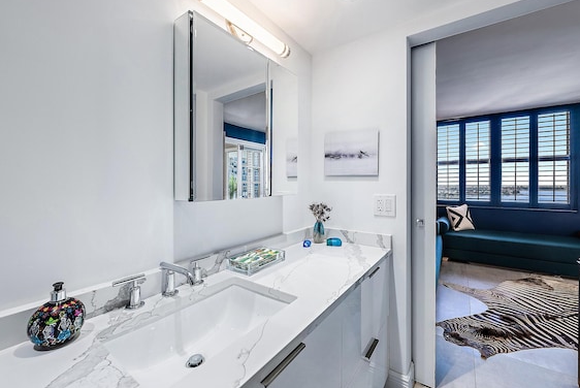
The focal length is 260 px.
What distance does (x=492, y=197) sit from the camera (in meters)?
4.35

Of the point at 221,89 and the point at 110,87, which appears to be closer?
the point at 110,87

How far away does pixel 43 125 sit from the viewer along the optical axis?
74 cm

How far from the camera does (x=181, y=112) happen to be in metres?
1.02

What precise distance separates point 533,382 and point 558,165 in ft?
12.5

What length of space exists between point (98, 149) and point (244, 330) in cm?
80

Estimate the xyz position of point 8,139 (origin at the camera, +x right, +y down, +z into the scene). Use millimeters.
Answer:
(-715, -139, 684)

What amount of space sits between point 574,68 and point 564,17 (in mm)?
1278

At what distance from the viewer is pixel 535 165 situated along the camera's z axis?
13.2ft

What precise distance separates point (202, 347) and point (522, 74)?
3.75m

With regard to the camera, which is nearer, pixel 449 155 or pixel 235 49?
pixel 235 49

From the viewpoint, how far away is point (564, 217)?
3784 mm

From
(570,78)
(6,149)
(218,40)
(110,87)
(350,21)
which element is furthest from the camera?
(570,78)

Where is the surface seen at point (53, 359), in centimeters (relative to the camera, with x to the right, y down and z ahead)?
(-55, 38, 63)

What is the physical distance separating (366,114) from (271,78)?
63 centimetres

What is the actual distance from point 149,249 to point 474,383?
200cm

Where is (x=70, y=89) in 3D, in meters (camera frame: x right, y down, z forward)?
(-0.64, -0.31, 0.78)

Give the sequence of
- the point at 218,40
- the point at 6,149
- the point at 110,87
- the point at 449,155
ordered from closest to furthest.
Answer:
the point at 6,149 < the point at 110,87 < the point at 218,40 < the point at 449,155

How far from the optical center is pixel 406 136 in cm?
147

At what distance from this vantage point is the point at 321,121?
1.79 metres

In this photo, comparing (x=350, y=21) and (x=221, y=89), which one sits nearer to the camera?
(x=221, y=89)

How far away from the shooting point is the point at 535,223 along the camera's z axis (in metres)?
4.00

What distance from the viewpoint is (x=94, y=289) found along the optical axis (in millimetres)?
819
